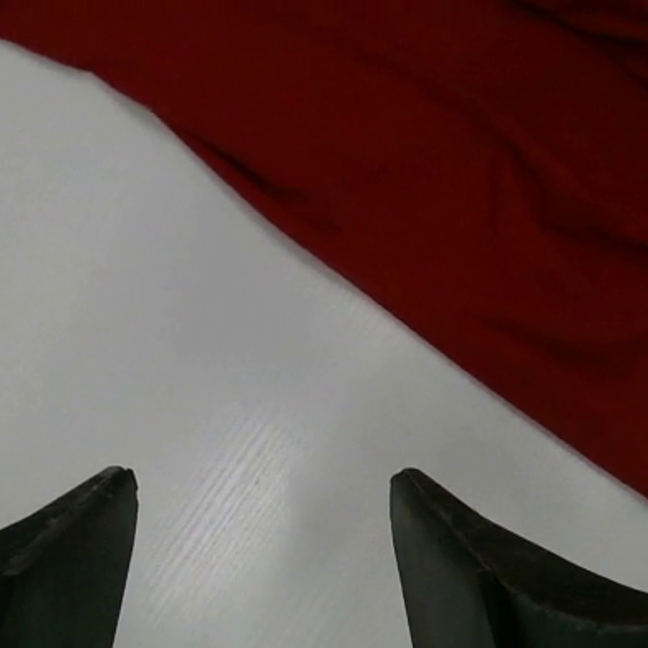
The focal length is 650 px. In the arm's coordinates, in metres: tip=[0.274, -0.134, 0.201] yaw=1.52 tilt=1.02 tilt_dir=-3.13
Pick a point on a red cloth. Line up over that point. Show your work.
Red cloth: at (567, 186)
Spot straight below the gripper: (317, 485)
Gap right in the picture: about 0.133 m
Gap up in the picture: about 0.152 m
Picture right, in the arm's axes = (cos(yaw), sin(yaw)) = (cos(1.52), sin(1.52)) = (0.051, 0.999)
Picture up, in the arm's axes = (-sin(yaw), cos(yaw)) = (-0.999, 0.051)
Move = gap right * picture right + gap up * picture up = 0.133 * (0.051, 0.999) + 0.152 * (-0.999, 0.051) = (-0.145, 0.141) m
Target = tip + move = (0.274, -0.134) + (-0.145, 0.141) = (0.129, 0.007) m
Length of the move = sqrt((-0.145)^2 + 0.141^2) = 0.202 m
Lined up to begin with (within 0.02 m)? 0.202 >= 0.02, so no
